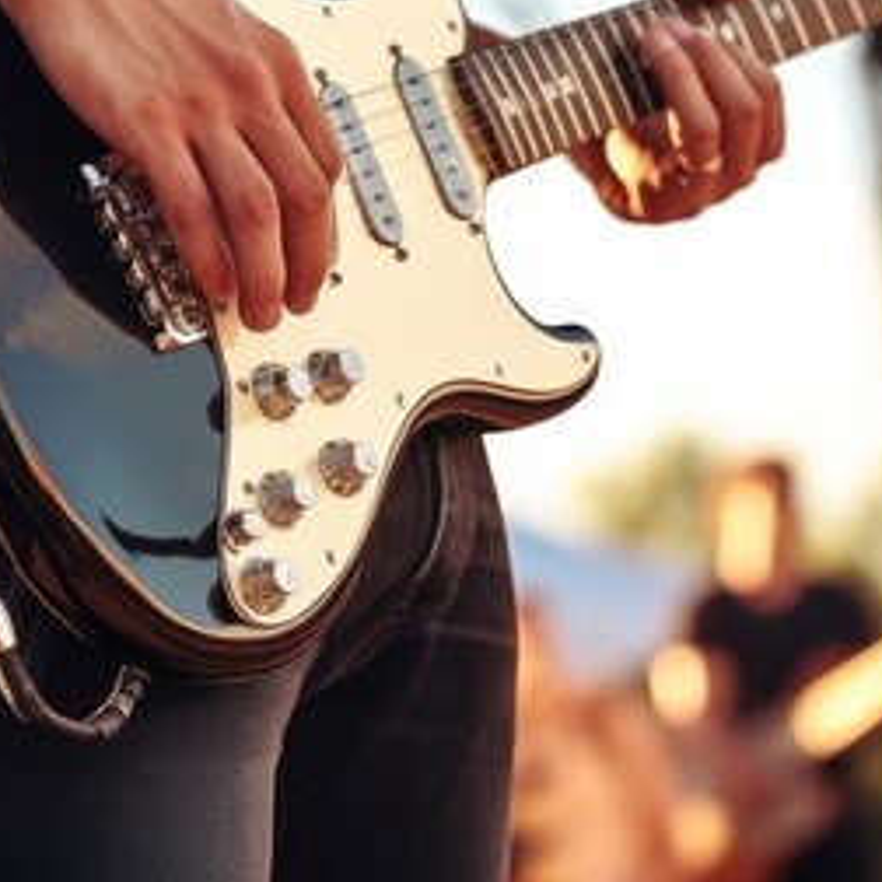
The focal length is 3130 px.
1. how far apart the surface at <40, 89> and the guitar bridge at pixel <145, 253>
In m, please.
That's roughly 0.12 m.
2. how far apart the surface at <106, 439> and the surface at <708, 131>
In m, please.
That's roughly 0.74 m.
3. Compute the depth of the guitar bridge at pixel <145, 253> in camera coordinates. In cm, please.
It's roughly 195 cm from the lens.
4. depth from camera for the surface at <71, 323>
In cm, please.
I'd estimate 192 cm.
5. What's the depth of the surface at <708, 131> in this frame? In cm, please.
Looks like 247 cm.
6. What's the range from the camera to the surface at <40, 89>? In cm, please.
Roughly 196 cm from the viewpoint.
